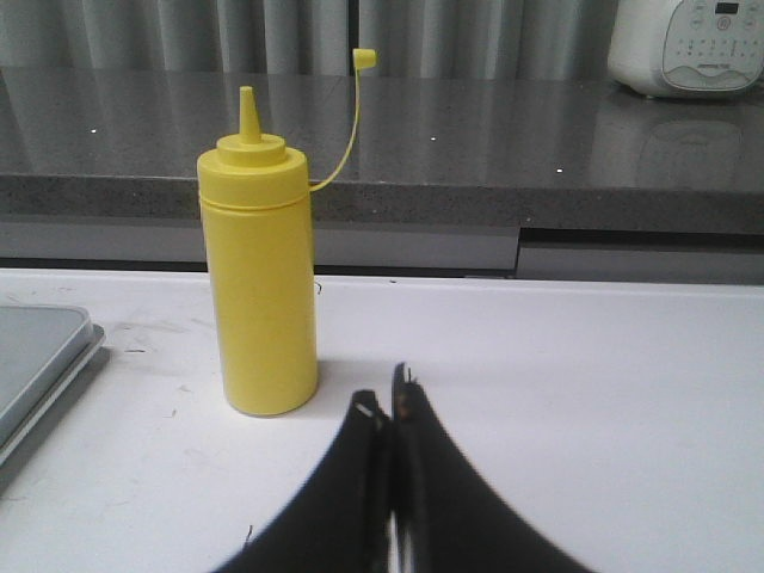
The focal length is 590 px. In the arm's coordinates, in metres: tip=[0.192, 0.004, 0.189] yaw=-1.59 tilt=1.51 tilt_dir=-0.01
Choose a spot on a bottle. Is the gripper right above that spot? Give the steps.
Bottle: pixel (256, 190)
Where the gripper would land: below the image
Gap right in the image ≈ -0.070 m
Gap up in the image ≈ 0.205 m
Image right, in the arm's axes = (cos(yaw), sin(yaw)) = (cos(-1.59), sin(-1.59)) = (-0.019, -1.000)
Image up, in the arm's axes = (-sin(yaw), cos(yaw)) = (1.000, -0.019)
Move = gap right * image right + gap up * image up = -0.070 * (-0.019, -1.000) + 0.205 * (1.000, -0.019) = (0.206, 0.066) m
New position = tip + move = (0.192, 0.004) + (0.206, 0.066) = (0.398, 0.070) m
Distance to move = sqrt(0.206^2 + 0.066^2) = 0.216 m
Lined up (within 0.02 m)? 0.216 >= 0.02, so no
